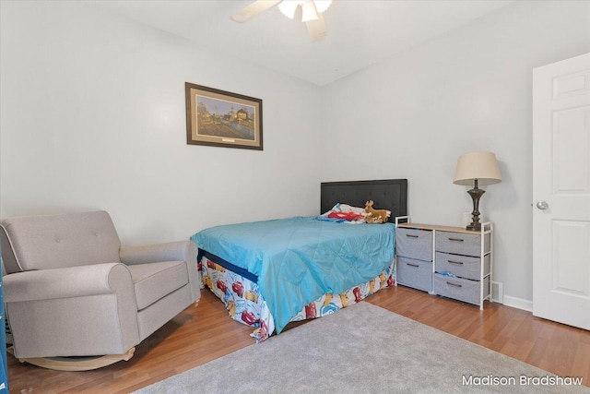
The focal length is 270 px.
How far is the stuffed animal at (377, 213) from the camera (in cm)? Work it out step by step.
Edge pixels: (365, 211), (390, 211)
Physical size ≈ 30.1 cm
Apparent size = 390 - 365 = 25 px
Distance = focal length · physical size / apparent size = 270 · 30.1 / 25 = 325.1 cm
